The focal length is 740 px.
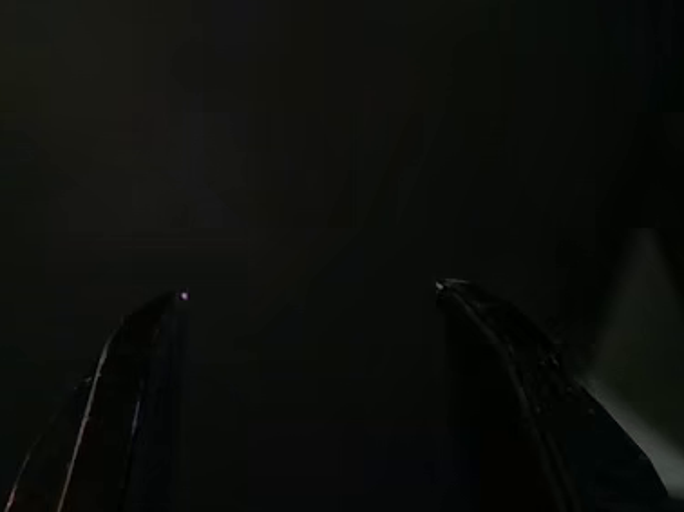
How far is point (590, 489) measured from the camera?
7.3 centimetres

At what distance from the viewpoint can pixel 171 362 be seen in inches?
3.62

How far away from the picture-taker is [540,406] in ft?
0.27

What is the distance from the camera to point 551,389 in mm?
86

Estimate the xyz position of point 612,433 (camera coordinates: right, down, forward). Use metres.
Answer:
(0.028, 0.018, 0.082)

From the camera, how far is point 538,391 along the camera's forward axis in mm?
86

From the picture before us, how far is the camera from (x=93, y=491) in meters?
0.07

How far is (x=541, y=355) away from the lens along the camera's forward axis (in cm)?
9.2

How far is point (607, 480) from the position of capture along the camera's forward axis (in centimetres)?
7.5

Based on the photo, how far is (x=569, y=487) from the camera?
7.4 cm
